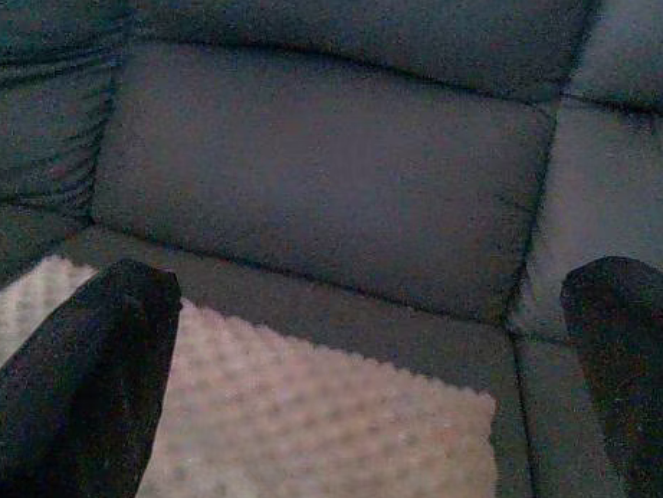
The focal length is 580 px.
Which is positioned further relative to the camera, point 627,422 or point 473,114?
point 473,114

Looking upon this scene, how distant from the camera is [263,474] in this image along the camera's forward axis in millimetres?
366

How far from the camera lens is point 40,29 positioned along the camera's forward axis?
646 mm

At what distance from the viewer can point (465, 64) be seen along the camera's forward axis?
1.988ft

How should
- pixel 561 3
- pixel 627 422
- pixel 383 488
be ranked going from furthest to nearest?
pixel 561 3 > pixel 383 488 > pixel 627 422

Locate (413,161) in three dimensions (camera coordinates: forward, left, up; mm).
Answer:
(626, -88, 93)

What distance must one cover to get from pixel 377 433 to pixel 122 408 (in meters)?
0.36

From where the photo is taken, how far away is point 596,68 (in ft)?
1.94

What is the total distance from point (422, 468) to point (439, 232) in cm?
29.4

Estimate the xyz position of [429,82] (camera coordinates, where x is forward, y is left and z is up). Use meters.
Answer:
(0.622, -0.105, 0.178)

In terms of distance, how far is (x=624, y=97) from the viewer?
0.59 m

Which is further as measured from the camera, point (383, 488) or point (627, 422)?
point (383, 488)

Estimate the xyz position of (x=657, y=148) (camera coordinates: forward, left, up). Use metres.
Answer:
(0.588, -0.330, 0.101)

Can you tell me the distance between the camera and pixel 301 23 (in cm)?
61.2

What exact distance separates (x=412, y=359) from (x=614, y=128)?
315 millimetres

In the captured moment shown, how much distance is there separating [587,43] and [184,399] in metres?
0.51

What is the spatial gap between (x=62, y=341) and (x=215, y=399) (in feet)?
1.18

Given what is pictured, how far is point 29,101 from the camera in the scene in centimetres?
66.9

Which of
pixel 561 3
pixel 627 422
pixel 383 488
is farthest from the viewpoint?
pixel 561 3

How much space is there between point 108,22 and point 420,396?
0.54 meters

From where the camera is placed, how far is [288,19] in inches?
24.08

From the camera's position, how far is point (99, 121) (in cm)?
69.1
